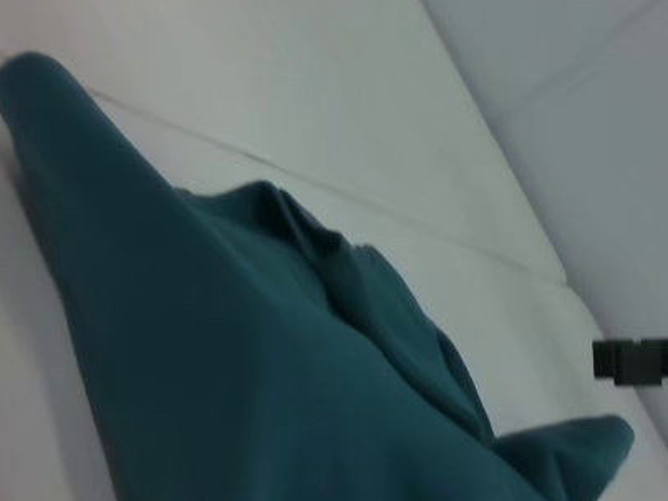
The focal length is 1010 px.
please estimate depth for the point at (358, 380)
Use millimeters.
331 mm
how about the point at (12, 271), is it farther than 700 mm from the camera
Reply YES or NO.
NO
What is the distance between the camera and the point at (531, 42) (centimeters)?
102.3 cm
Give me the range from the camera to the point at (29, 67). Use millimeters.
370 mm
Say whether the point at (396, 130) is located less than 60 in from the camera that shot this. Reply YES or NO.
YES
